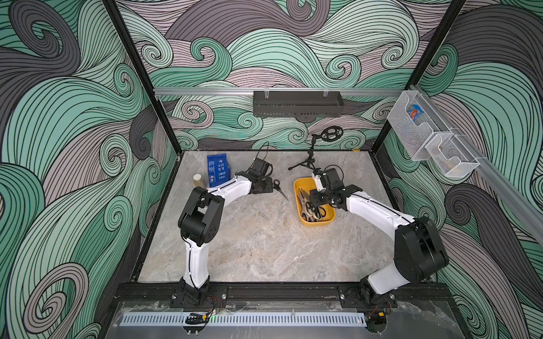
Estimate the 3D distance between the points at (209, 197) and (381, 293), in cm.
58.4
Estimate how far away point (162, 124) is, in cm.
109.2
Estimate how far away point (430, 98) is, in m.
0.85
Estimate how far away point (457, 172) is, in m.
0.66
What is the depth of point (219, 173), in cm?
108.0
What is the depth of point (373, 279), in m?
0.63
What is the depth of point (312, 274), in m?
0.80
